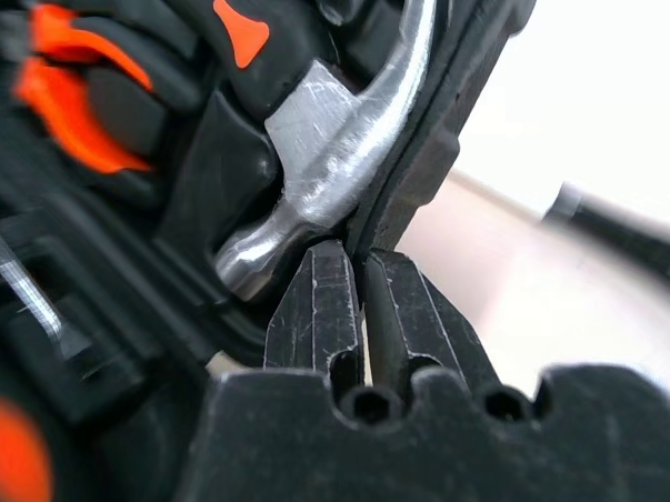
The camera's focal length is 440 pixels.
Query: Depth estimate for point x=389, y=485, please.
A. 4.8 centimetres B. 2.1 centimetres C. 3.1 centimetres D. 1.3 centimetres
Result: A
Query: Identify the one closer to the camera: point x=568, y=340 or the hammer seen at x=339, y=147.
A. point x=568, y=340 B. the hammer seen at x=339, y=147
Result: B
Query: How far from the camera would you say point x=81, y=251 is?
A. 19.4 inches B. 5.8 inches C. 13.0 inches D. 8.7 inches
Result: B
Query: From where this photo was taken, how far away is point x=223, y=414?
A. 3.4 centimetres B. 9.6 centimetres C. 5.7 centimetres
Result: C
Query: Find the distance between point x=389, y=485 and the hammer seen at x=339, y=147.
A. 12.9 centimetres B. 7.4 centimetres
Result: B
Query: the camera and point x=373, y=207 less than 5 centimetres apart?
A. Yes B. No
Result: B
